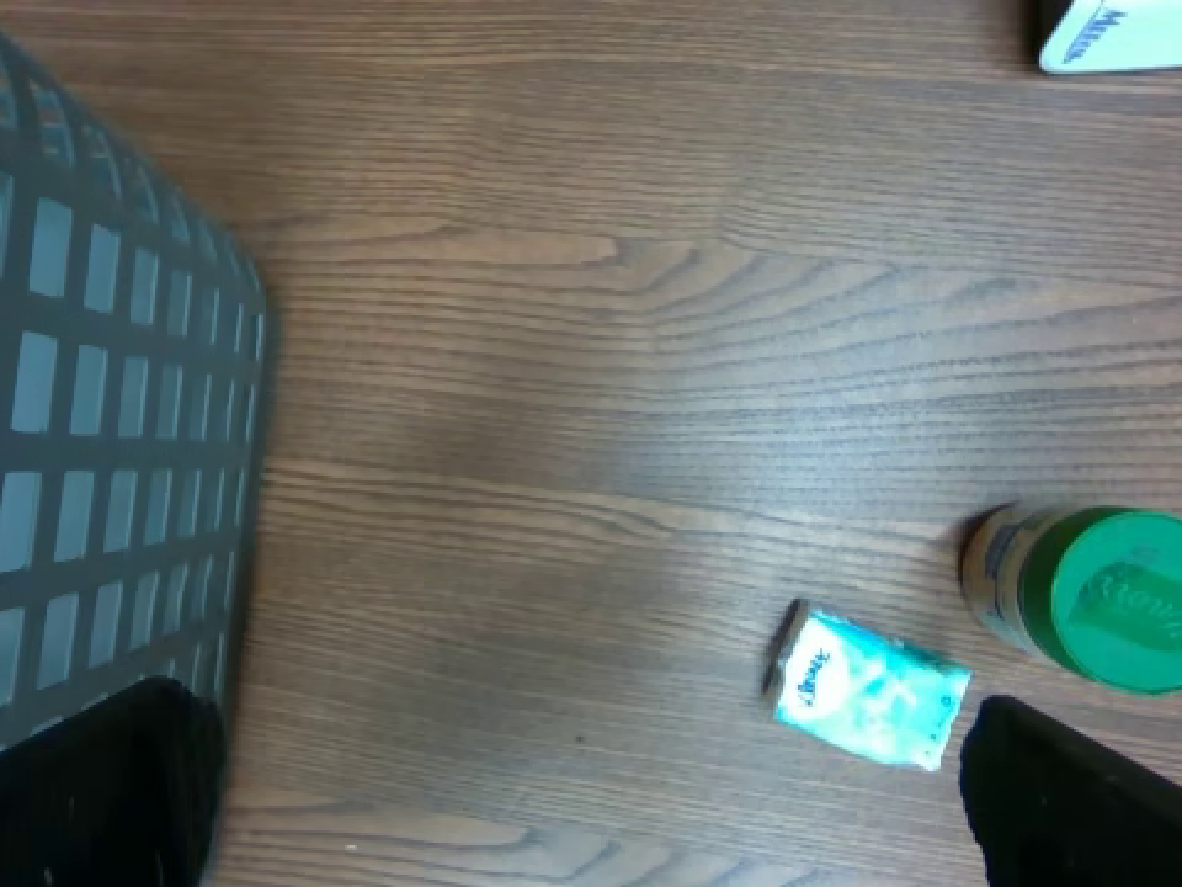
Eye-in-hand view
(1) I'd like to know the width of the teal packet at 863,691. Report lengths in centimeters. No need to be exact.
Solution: 5 centimetres
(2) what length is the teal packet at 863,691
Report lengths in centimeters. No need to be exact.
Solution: 8 centimetres
